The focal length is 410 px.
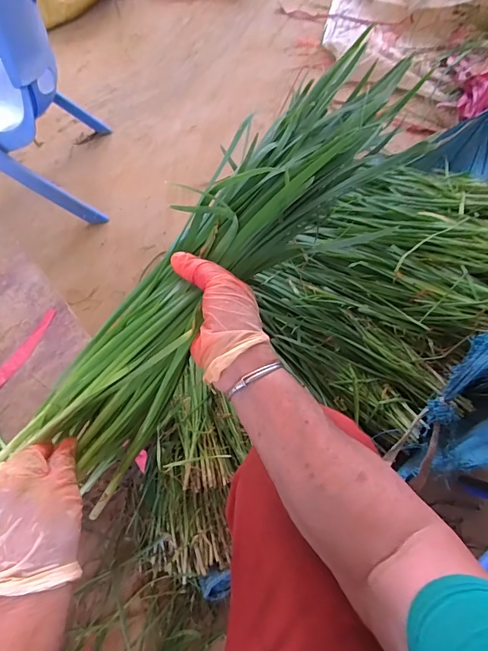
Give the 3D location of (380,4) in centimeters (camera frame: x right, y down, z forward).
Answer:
(45.0, -106.2, 148.7)

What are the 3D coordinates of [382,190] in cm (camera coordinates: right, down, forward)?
(30.9, -30.1, 97.2)

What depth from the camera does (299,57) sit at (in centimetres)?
136.5

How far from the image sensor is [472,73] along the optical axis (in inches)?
49.29

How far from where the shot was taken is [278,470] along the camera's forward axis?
338 mm

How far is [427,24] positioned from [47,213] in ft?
4.495

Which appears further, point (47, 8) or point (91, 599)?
point (47, 8)

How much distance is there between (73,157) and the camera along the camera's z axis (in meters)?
1.149

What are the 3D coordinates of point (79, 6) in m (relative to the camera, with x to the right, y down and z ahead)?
(-0.564, -1.078, 1.455)

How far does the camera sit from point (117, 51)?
1408 mm

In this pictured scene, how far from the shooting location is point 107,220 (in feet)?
3.378

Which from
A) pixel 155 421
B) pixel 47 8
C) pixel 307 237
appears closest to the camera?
pixel 155 421

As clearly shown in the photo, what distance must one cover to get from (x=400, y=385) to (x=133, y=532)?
1.796 ft

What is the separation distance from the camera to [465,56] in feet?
4.345

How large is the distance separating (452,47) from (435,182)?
28.05 inches

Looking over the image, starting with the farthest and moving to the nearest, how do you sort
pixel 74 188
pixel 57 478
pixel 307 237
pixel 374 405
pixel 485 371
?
pixel 74 188
pixel 307 237
pixel 374 405
pixel 485 371
pixel 57 478

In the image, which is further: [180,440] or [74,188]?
[74,188]

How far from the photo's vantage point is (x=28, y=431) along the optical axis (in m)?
0.367

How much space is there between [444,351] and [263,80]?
1.027 metres

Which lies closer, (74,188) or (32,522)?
(32,522)

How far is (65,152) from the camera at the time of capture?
3.796 feet

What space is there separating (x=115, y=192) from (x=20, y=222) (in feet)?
0.822

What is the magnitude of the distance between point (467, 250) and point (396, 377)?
27.7 centimetres
